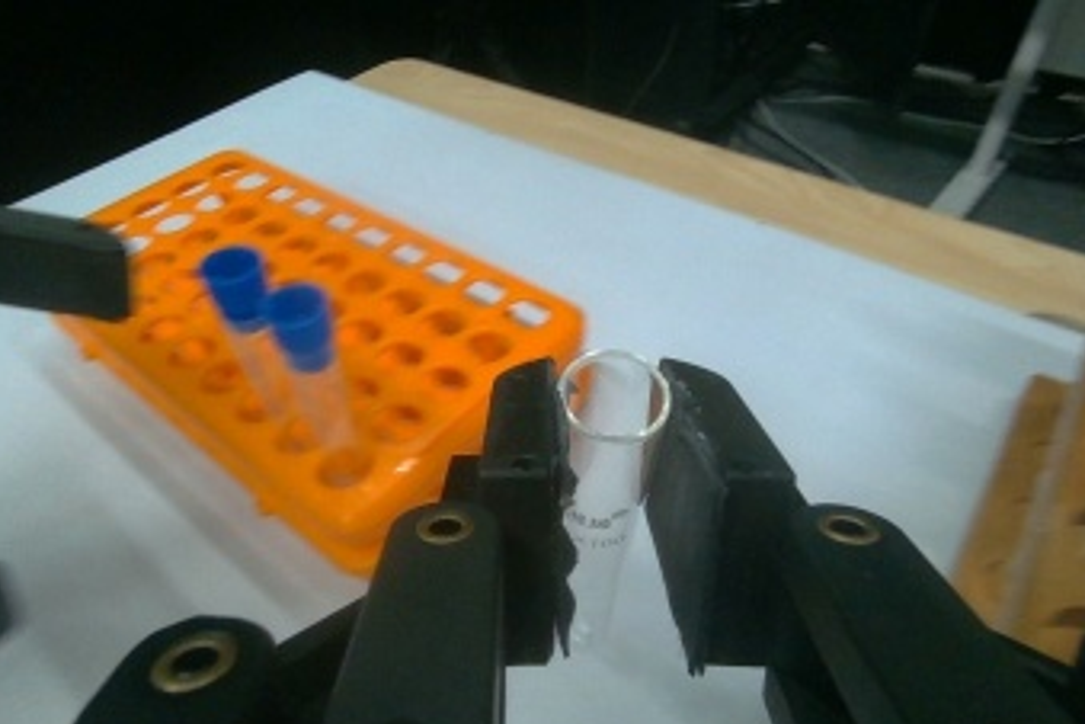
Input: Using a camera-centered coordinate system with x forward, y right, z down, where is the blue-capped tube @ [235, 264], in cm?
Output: 17.8, -7.7, -3.0
